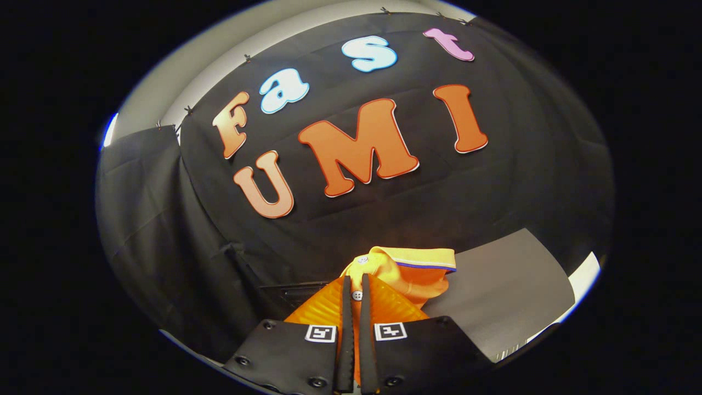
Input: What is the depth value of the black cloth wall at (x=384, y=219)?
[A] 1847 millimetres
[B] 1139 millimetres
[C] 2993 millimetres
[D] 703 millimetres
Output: D
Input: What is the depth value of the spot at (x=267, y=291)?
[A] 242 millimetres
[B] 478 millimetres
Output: B
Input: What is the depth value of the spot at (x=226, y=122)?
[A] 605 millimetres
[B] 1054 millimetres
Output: A
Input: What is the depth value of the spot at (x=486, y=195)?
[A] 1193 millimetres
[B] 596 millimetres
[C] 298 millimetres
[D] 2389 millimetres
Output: B
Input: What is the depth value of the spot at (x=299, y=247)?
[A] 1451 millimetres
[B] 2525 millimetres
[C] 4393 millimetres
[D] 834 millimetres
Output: D
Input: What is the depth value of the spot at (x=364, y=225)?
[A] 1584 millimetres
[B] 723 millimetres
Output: B
